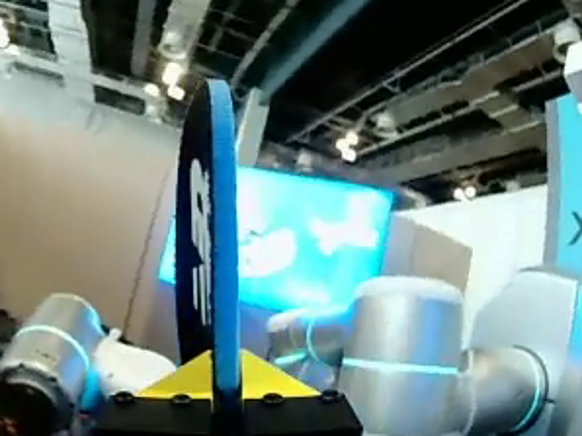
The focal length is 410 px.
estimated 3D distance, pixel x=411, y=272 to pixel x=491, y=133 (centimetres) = 715
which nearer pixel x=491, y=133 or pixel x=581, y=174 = pixel x=581, y=174
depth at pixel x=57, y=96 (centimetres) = 934
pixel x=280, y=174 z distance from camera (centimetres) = 198
